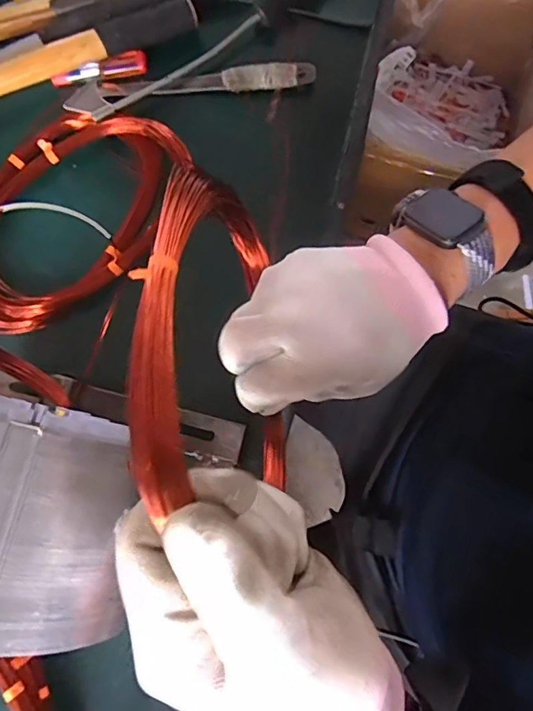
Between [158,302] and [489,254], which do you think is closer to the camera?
[158,302]

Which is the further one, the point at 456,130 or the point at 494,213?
the point at 456,130

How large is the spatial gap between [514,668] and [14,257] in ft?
1.471

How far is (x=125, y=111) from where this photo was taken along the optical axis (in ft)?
1.468

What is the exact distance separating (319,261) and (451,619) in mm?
239

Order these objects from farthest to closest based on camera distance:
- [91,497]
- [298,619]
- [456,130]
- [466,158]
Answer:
[456,130] > [466,158] > [91,497] > [298,619]

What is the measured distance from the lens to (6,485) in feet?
0.692

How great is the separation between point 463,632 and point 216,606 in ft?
0.685

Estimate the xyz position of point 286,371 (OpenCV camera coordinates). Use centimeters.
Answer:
(1.0, 0.7, 24.8)

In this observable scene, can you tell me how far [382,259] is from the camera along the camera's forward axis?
28.9 centimetres

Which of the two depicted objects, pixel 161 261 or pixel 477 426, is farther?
pixel 477 426

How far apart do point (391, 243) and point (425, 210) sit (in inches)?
1.05

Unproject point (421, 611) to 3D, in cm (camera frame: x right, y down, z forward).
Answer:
(11.2, 18.3, 36.6)

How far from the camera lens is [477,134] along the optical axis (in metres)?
0.994

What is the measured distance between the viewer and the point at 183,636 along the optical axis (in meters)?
0.170

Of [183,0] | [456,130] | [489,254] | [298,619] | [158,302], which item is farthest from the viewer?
[456,130]

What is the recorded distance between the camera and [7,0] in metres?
0.493

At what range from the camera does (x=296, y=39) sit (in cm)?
47.3

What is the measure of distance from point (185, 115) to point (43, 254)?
0.176 m

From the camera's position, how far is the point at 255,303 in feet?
0.886

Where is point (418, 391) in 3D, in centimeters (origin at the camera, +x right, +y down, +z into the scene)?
(15.4, 3.6, 50.6)

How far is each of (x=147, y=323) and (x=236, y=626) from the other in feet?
0.350

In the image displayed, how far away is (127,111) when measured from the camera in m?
0.448
